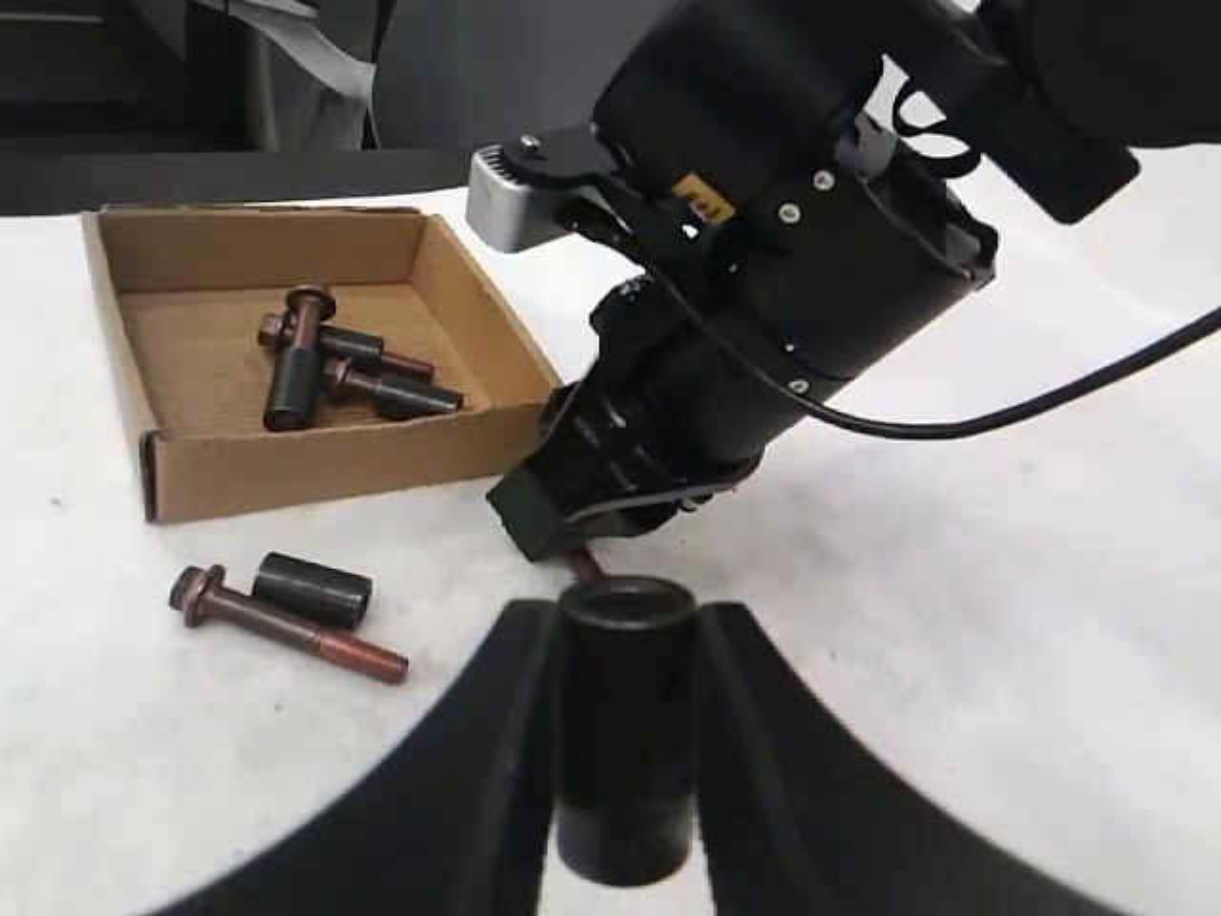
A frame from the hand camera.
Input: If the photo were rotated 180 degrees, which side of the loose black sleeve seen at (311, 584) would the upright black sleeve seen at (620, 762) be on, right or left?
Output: left
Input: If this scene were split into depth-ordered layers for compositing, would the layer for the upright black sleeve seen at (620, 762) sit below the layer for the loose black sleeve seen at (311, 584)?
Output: no
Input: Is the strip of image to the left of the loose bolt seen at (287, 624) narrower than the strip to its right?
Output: yes
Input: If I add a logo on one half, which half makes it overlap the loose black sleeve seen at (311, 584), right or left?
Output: left
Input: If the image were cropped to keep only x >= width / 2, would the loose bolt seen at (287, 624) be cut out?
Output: yes
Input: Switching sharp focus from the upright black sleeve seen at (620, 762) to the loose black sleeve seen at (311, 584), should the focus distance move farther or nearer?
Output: farther
